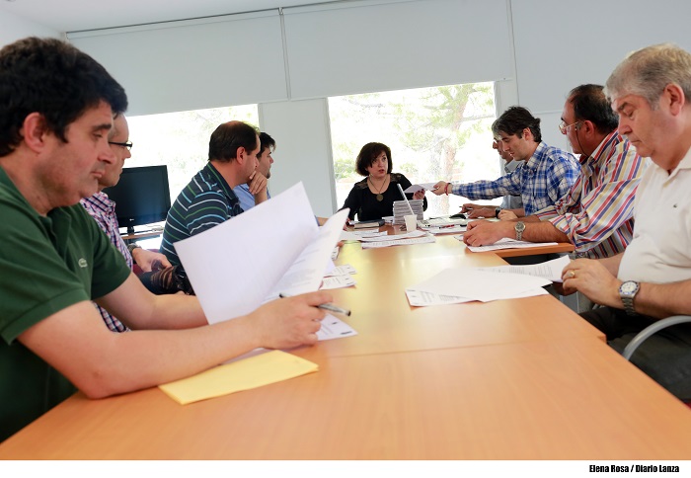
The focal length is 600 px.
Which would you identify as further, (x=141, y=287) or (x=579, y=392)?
(x=141, y=287)

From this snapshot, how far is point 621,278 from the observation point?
6.61 feet

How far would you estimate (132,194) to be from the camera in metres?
5.96

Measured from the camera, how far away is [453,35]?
6848 mm

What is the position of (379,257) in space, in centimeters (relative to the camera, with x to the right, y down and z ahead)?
(16, 8, 273)

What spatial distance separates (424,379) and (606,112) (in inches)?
86.7

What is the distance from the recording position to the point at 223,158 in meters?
3.14

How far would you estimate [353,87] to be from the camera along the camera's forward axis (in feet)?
23.0

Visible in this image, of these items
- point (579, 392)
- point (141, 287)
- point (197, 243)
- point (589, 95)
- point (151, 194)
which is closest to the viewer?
point (579, 392)

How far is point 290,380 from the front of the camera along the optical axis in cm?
110

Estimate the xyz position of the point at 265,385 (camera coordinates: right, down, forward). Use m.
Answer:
(-0.15, 0.27, 1.08)

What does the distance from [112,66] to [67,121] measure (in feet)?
22.1

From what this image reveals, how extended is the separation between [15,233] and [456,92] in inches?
256

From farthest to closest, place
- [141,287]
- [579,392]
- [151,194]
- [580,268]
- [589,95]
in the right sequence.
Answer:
[151,194] > [589,95] > [580,268] > [141,287] > [579,392]

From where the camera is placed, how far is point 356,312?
5.36 feet

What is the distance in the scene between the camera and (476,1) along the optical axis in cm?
679

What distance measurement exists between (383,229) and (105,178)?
7.78 ft

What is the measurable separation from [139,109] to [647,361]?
6.78m

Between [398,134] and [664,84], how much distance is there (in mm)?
5481

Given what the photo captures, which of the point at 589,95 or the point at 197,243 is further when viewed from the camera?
the point at 589,95

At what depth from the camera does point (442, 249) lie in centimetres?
279

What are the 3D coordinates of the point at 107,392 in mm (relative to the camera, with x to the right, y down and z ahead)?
(-431, 277, 1079)
